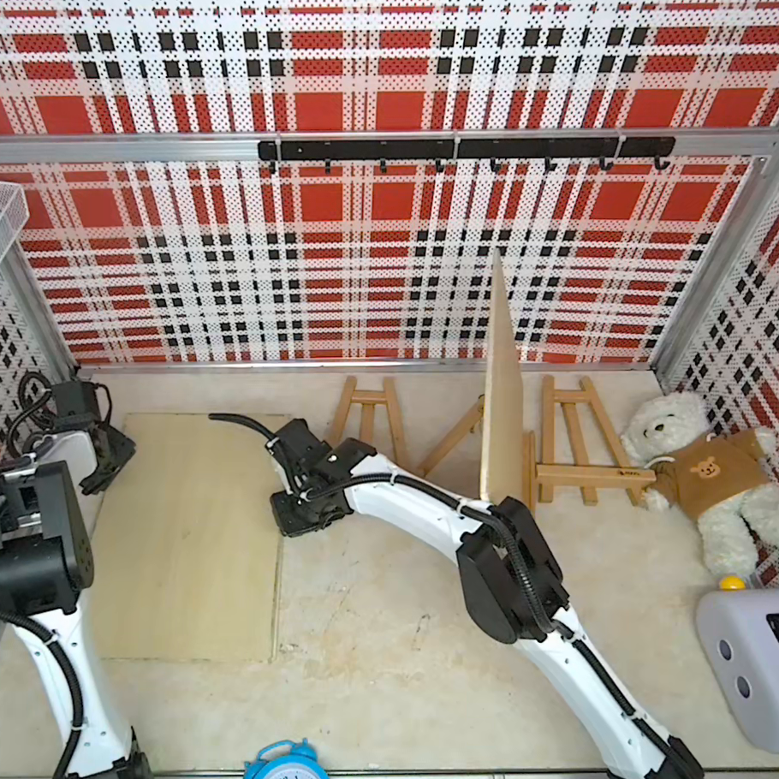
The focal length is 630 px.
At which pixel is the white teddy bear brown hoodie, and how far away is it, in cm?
(720, 479), 96.9 cm
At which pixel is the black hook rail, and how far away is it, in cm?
(379, 149), 89.5 cm
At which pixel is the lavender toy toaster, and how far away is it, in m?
(774, 665), 0.773 m
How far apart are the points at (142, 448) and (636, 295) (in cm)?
93.8
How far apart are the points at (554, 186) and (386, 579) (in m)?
0.670
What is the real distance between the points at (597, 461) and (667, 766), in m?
0.548
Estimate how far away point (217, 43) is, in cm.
82.1
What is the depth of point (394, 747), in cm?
81.1
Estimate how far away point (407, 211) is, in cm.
102.4
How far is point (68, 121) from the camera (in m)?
0.894
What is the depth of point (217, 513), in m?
1.008
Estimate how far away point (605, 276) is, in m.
1.131
